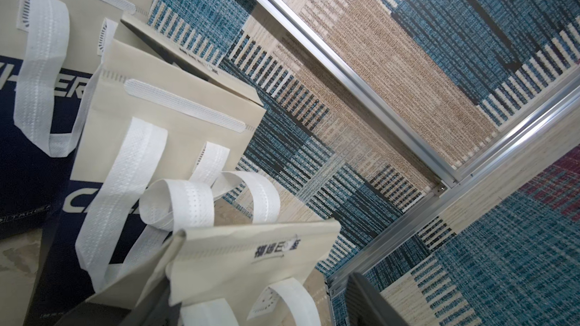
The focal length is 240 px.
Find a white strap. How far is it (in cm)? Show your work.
Position in the image: (142, 146)
Opposite edges: (86, 270), (150, 124)
Span in the image = √((150 − 86)² + (270 − 124)²) = 159 px
True span ≈ 11.5 cm
Depth = focal length × true span ÷ span in the image = 240 × 11.5 ÷ 159 = 17.4 cm
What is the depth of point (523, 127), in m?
0.477
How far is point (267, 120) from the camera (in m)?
0.554
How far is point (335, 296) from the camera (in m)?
0.649
